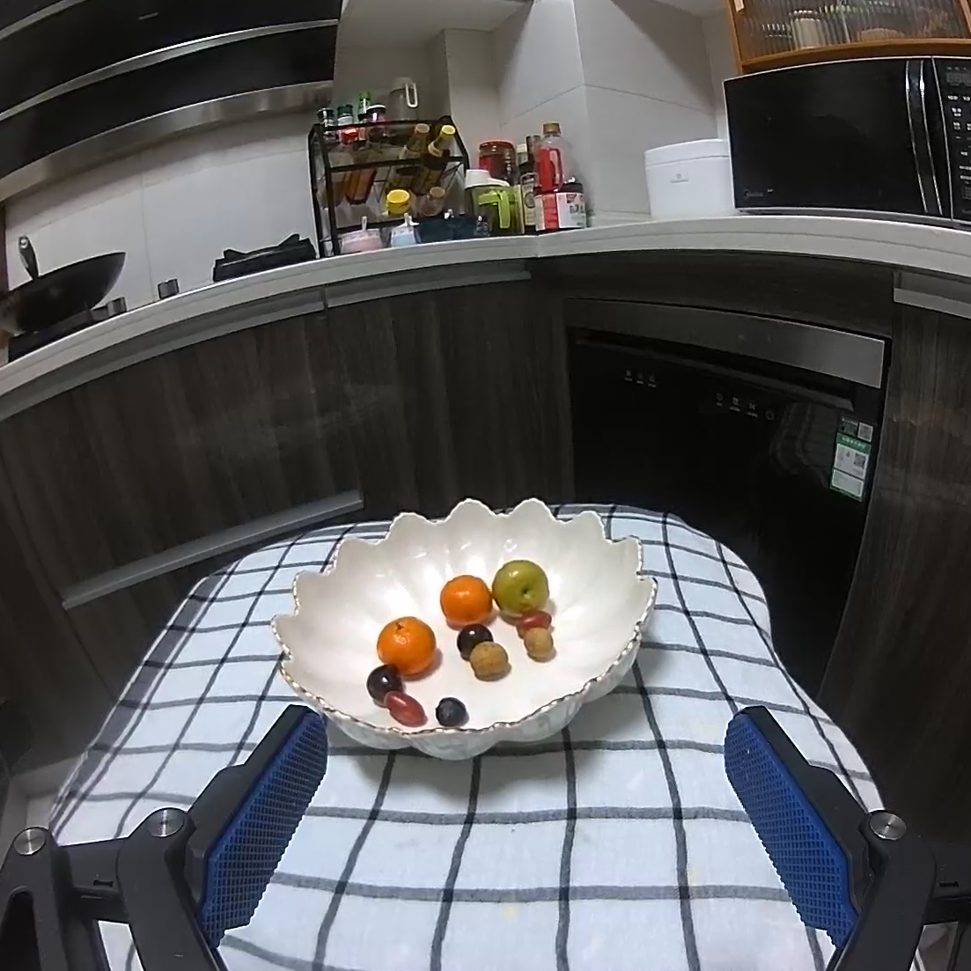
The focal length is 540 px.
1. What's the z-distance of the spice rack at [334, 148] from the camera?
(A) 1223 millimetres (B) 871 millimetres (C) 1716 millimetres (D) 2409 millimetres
B
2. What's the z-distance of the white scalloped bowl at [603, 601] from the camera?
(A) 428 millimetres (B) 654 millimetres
A
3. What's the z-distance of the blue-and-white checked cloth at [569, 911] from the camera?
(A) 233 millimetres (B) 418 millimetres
A
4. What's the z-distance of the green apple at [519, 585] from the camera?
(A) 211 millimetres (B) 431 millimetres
B
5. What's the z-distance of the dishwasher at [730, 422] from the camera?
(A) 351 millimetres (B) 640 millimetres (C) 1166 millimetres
B
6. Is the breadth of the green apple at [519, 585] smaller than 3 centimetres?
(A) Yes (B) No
B
